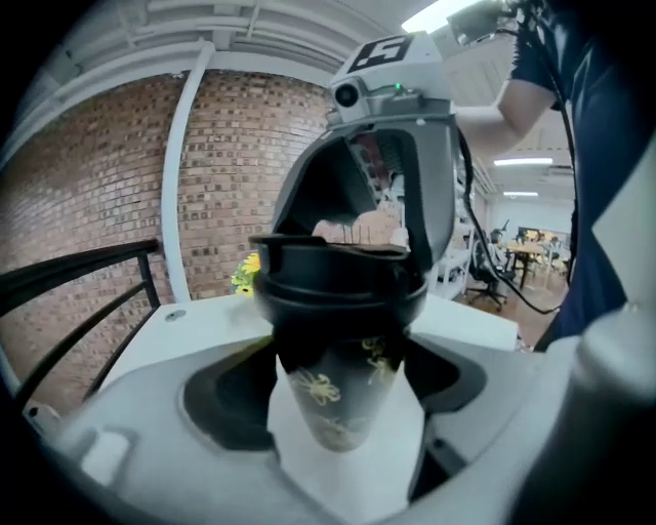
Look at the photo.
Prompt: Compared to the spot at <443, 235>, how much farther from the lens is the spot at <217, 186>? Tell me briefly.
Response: 76.0 centimetres more distance.

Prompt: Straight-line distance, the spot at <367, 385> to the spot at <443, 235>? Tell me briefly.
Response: Around 8.4 centimetres, point to point.

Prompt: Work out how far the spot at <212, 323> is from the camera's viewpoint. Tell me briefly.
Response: Somewhere near 29.4 centimetres.

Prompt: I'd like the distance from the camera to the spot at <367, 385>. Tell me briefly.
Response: 6.8 centimetres, roughly.

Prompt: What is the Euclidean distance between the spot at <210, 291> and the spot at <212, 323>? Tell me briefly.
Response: ~83.7 centimetres

